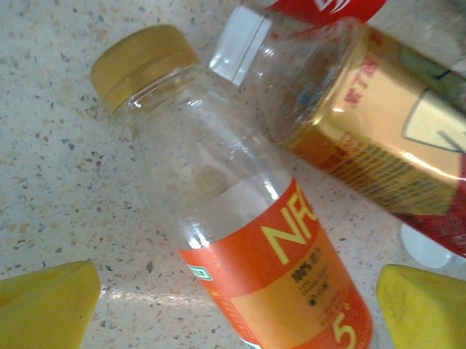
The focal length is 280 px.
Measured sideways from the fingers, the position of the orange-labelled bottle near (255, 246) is 6 millimeters to the right.
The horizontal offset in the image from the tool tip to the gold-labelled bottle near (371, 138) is 51 millimeters to the right.
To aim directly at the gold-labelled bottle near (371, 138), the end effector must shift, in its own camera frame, up.
